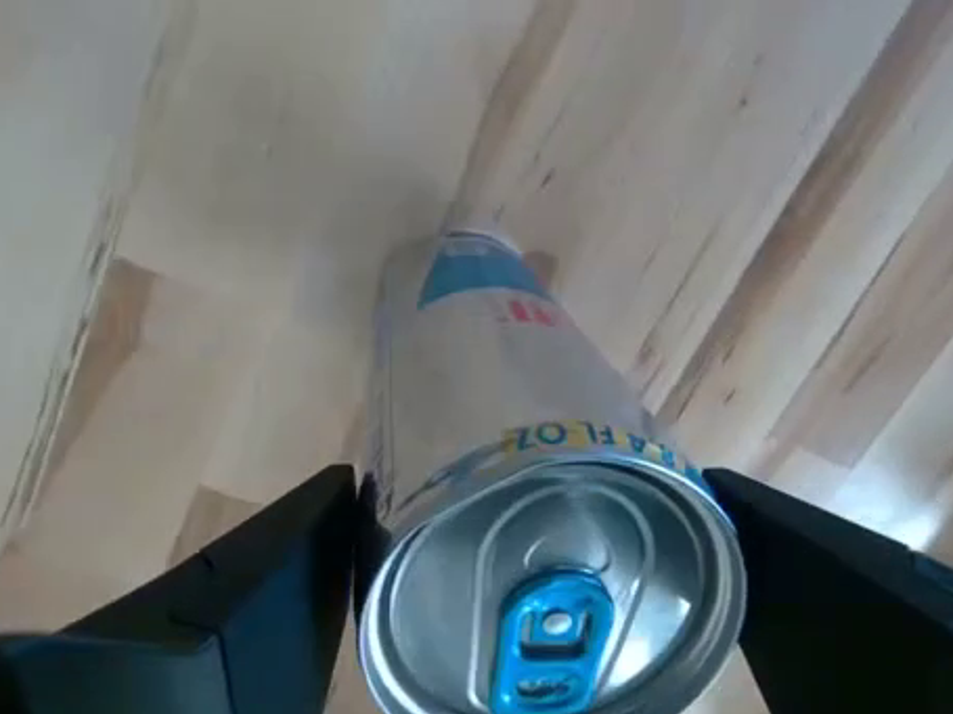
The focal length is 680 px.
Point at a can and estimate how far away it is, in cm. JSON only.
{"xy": [553, 608], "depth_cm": 9.0}
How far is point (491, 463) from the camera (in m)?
0.082
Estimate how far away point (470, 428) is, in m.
0.091
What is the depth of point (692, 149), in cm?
20.3
